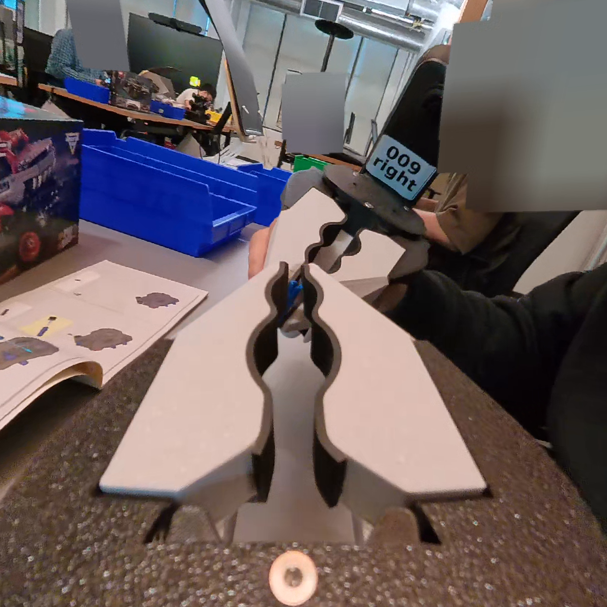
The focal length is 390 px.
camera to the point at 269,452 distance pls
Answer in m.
roughly 0.077 metres
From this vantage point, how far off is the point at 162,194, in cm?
roughly 50.9 centimetres
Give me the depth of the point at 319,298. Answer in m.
roughly 0.114 metres
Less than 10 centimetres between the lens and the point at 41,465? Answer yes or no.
yes
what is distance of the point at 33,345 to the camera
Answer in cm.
roughly 23.0 centimetres
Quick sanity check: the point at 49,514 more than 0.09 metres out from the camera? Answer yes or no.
no
